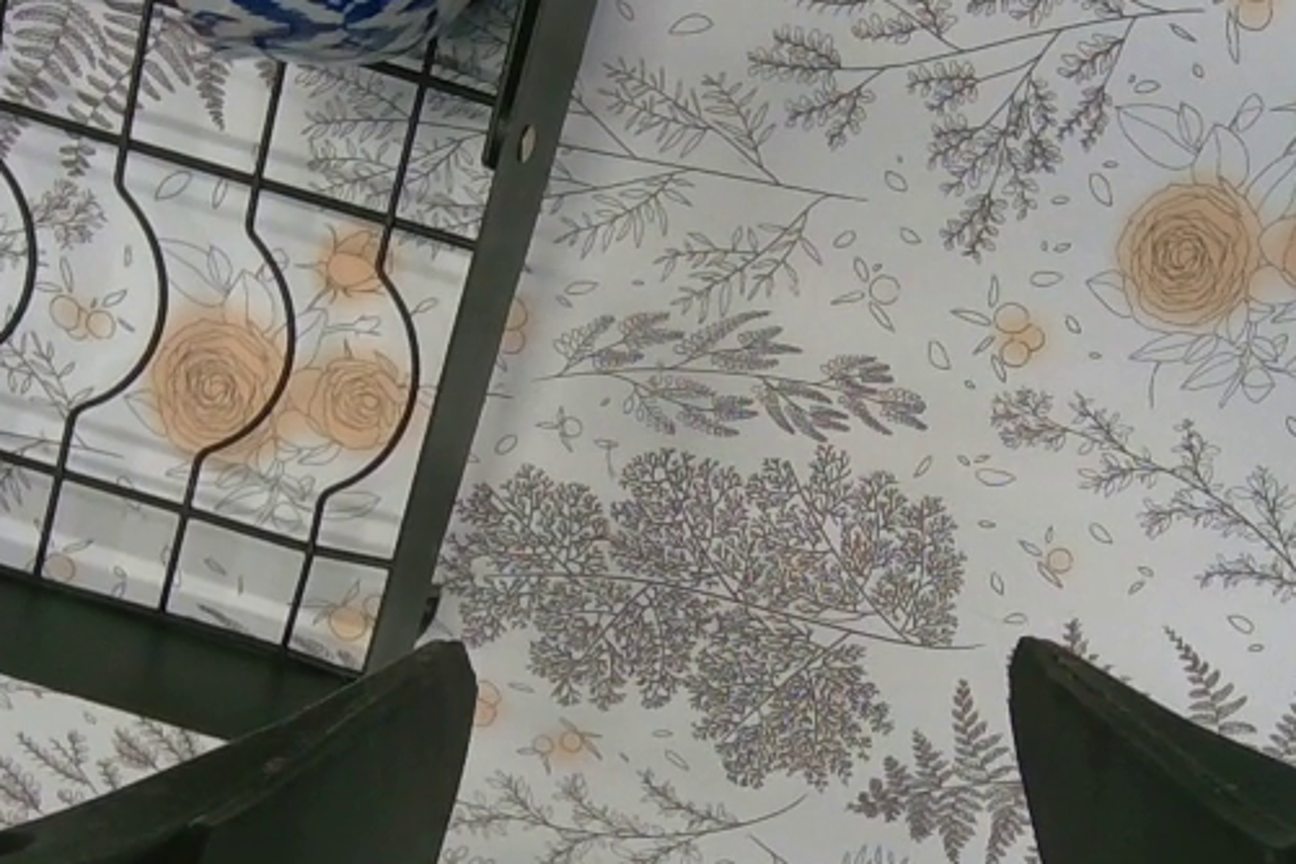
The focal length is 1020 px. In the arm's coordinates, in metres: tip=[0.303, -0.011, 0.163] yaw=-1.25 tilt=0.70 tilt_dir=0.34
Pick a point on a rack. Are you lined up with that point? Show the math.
Rack: at (503, 236)
Spot straight below the gripper: (754, 506)
Gap right in the picture ≈ -0.056 m
Gap up in the picture ≈ 0.071 m
Picture right, in the arm's axes = (cos(yaw), sin(yaw)) = (cos(-1.25), sin(-1.25)) = (0.315, -0.949)
Picture up, in the arm's axes = (-sin(yaw), cos(yaw)) = (0.949, 0.315)
Move = gap right · picture right + gap up · picture up = -0.056 · (0.315, -0.949) + 0.071 · (0.949, 0.315) = (0.050, 0.076) m
Target = tip + move = (0.303, -0.011) + (0.050, 0.076) = (0.353, 0.065) m
Distance to move = √(0.050² + 0.076²) = 0.091 m
Lined up (within 0.02 m)? 0.091 ≥ 0.02, so no
